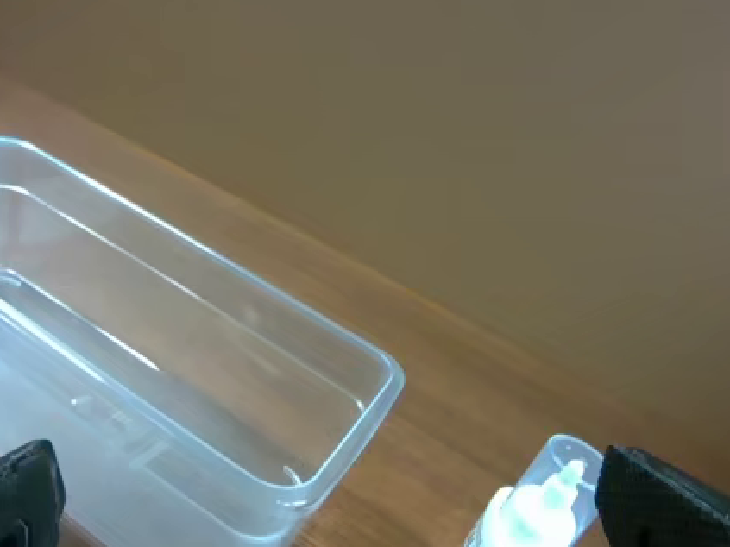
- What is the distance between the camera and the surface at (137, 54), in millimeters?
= 687
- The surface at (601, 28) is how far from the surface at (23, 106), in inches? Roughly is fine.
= 27
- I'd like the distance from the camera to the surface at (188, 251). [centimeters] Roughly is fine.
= 34
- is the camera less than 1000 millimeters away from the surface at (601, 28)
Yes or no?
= Yes.
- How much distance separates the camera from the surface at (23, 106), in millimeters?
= 711
